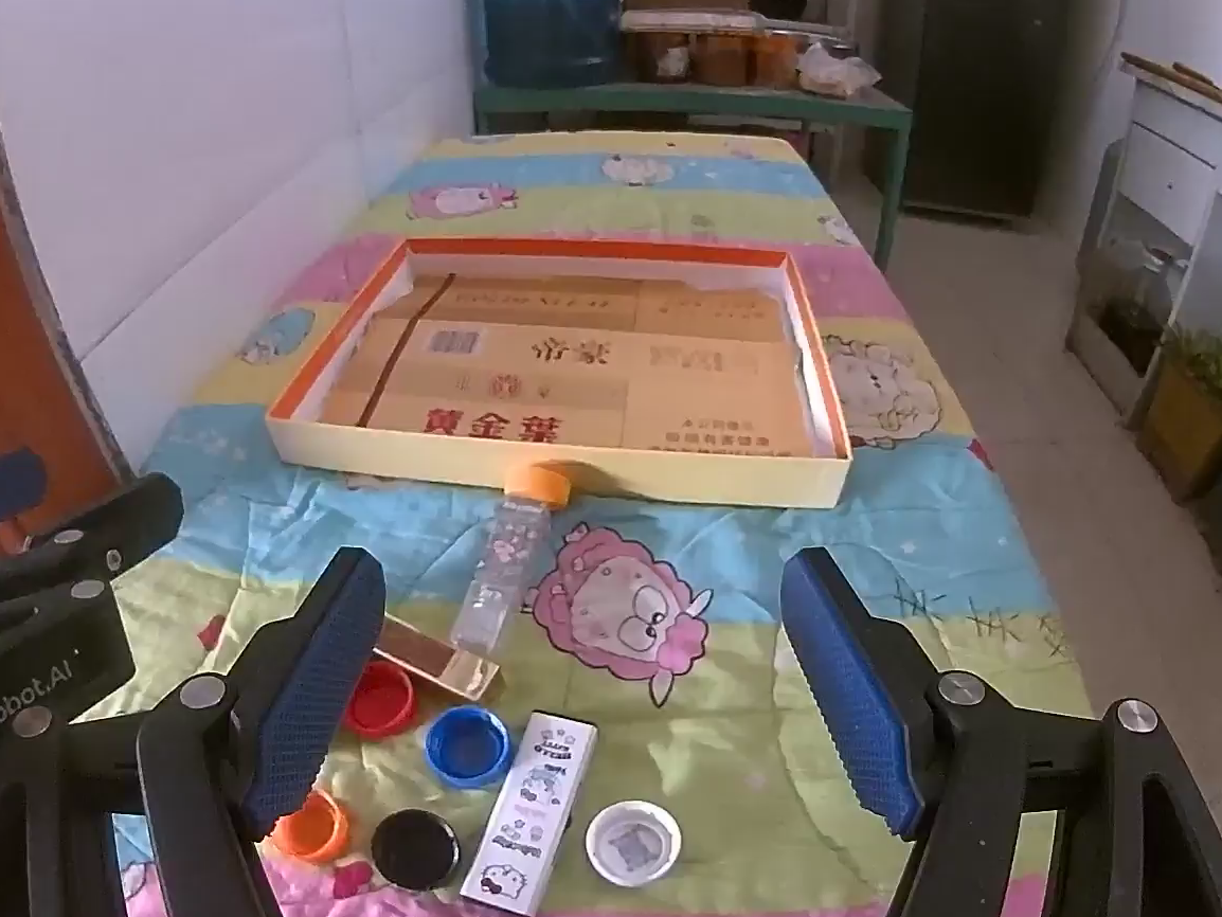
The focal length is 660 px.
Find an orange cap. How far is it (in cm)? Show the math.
Pixel: (537, 482)
Edge pixels: (509, 474), (571, 493)
Size in the image = sqrt((571 - 509)^2 + (493 - 474)^2) = 65 px
Real size: about 3.0 cm
Depth = focal length * real size / size in the image = 660 * 3.0 / 65 = 30.5 cm
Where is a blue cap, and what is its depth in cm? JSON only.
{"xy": [467, 744], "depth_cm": 21.2}
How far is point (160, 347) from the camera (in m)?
0.365
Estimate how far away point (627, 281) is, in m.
0.492
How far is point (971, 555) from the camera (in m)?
0.277
